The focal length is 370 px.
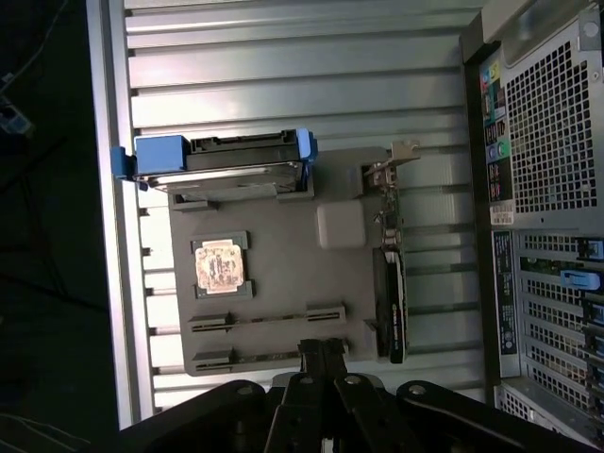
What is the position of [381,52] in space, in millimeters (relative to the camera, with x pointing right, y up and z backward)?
(81, 178, -368)

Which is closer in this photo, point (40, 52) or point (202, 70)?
point (202, 70)

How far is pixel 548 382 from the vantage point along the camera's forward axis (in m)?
0.315

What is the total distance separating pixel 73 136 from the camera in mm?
1191

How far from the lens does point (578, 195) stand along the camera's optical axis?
24.4 centimetres

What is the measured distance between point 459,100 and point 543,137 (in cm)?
11.7

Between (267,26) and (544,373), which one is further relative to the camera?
(267,26)

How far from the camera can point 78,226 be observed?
3.887 feet

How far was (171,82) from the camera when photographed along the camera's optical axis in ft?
1.204

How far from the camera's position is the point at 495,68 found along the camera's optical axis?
323 millimetres

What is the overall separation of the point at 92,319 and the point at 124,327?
98.4 cm

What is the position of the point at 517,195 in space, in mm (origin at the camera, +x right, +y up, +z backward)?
(183, 30, -311)

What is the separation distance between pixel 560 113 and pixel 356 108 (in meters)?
0.174

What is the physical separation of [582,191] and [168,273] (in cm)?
34.6

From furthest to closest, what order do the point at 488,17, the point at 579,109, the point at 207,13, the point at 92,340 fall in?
the point at 92,340
the point at 207,13
the point at 488,17
the point at 579,109

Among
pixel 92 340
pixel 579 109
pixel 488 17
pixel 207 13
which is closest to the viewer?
pixel 579 109

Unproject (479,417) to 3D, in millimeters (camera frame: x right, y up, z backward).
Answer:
(42, -44, -86)

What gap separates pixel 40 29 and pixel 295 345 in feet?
4.713

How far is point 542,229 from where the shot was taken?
285 mm

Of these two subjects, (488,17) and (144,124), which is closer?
(488,17)

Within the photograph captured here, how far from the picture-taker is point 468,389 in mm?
373

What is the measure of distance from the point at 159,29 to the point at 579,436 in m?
0.493

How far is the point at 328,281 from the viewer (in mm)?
360
